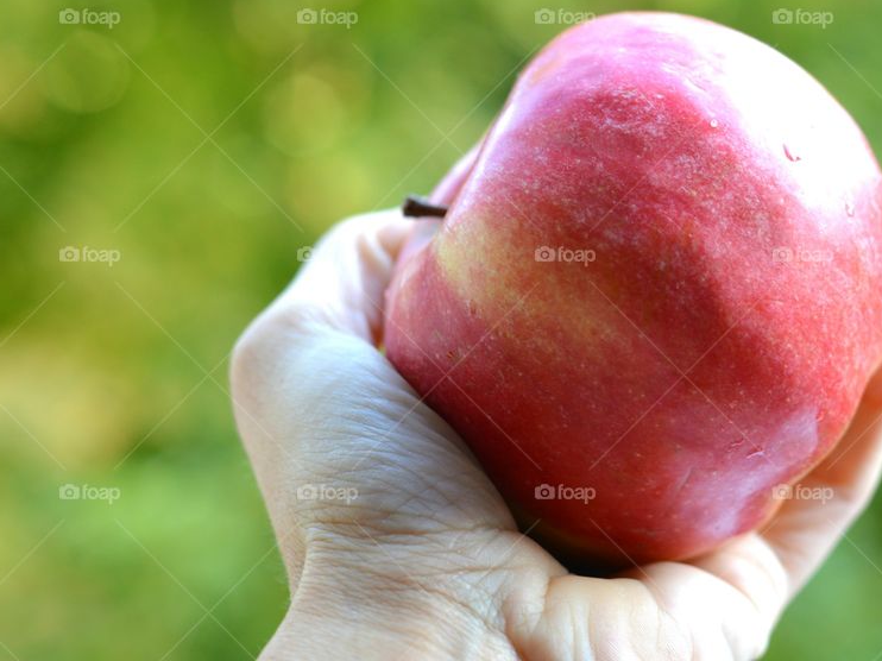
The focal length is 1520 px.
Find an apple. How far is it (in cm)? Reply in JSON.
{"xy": [650, 289], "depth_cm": 22.9}
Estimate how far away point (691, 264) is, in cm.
23.0
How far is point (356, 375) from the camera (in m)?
0.251
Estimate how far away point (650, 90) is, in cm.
23.8
